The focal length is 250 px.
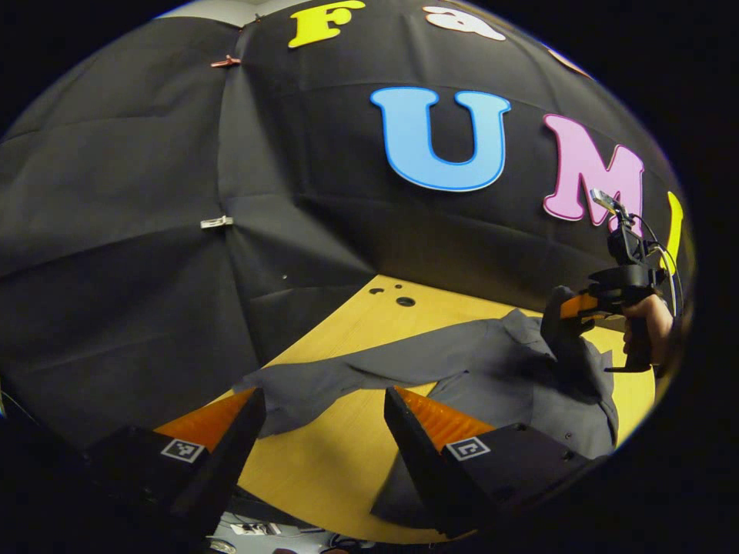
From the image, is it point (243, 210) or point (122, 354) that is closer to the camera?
point (122, 354)

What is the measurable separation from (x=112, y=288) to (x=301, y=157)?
2.166 feet

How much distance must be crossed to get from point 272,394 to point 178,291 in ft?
1.40

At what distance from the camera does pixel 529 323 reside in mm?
563

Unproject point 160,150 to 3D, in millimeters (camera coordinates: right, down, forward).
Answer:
(-499, -380, 370)

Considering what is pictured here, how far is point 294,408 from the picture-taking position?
302mm

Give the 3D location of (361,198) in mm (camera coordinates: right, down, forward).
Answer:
(-16, -247, 652)

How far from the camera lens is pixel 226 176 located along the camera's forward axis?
56.1 centimetres

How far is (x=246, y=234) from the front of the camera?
0.65m

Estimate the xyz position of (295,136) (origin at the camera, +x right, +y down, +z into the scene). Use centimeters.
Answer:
(-19.7, -47.7, 59.7)

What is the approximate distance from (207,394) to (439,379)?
0.68m

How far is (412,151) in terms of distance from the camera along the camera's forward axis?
20.57 inches

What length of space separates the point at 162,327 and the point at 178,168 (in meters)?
0.48

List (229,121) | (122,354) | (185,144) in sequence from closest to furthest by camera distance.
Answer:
1. (122,354)
2. (185,144)
3. (229,121)

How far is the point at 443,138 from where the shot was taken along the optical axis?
0.48 m

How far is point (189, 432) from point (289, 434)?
0.861 feet

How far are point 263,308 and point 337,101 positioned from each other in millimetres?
740

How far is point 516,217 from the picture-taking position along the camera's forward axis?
51.1cm

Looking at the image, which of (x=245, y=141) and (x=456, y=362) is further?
(x=245, y=141)

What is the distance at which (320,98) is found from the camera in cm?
51.0

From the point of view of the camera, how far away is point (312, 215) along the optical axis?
732 mm

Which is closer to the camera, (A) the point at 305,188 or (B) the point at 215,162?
(B) the point at 215,162

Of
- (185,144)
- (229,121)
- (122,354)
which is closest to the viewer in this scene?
(122,354)
